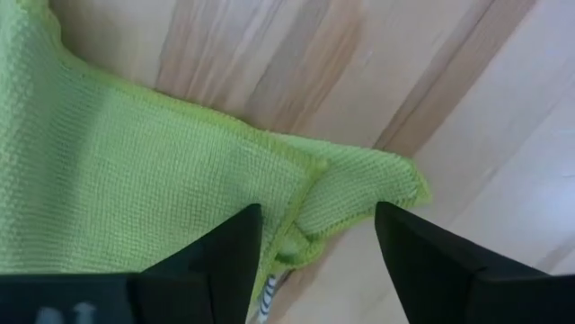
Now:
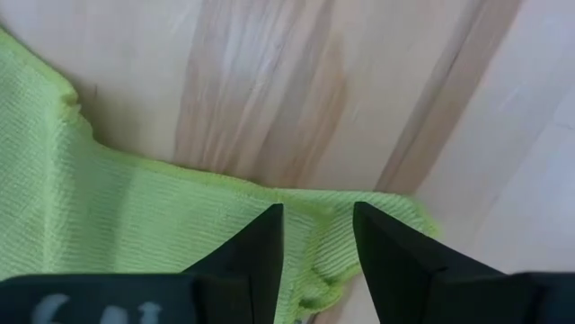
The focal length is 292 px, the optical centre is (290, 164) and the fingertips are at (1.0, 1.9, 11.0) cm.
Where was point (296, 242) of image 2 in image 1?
[280, 192]
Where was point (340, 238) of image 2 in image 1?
[330, 194]
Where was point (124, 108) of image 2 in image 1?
[103, 15]
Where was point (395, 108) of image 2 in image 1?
[410, 60]
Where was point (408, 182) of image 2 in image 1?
[409, 142]
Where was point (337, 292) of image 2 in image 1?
[317, 249]
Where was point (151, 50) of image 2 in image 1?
out of view
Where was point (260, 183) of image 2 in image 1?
[251, 122]
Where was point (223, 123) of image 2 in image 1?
[217, 49]
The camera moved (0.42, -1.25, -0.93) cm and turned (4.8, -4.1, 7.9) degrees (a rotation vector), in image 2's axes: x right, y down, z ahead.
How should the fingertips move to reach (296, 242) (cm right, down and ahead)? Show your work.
Same point in image 1: (280, 192)
Lens distortion: small
Without the rotation = (280, 192) rotated by (-4.8, 4.1, -7.9) degrees = (307, 217)
Disparity in y = 217 - 242 = -25 px
Pixels from centre = 217 - 164 = 53 px
Depth = (focal length * move down - pixels from centre * move ahead) / disparity = (292 * (-1.25) - 53 * (-0.93)) / (-25) = (-365 - (-49.29)) / (-25) = -315.71 / (-25) = 12.6 cm
Right of the camera = (x - centre x) * depth / focal length = (296 - 290) * 12.6 / 292 = 0.3 cm
Down from the camera = (y - centre y) * depth / focal length = (242 - 164) * 12.6 / 292 = 3.4 cm
From the fingertips = (right, down, depth) - fingertips = (0.3, 3.4, 12.6) - (1.0, 1.9, 11.0) = (-0.7, 1.5, 1.6) cm
Between the fingers? no
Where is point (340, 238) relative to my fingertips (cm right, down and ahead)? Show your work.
Same point in image 1: (330, 194)
Lens distortion: small
Without the rotation = (330, 194) rotated by (-4.8, 4.1, -7.9) degrees = (358, 212)
Disparity in y = 212 - 238 = -26 px
Pixels from centre = 212 - 164 = 48 px
Depth = (focal length * move down - pixels from centre * move ahead) / disparity = (292 * (-1.25) - 48 * (-0.93)) / (-26) = (-365 - (-44.64)) / (-26) = -320.36 / (-26) = 12.3 cm
Right of the camera = (x - centre x) * depth / focal length = (340 - 290) * 12.3 / 292 = 2.1 cm
Down from the camera = (y - centre y) * depth / focal length = (238 - 164) * 12.3 / 292 = 3.1 cm
From the fingertips = (right, down, depth) - fingertips = (2.1, 3.1, 12.3) - (1.0, 1.9, 11.0) = (1.1, 1.2, 1.3) cm
Between the fingers? maybe
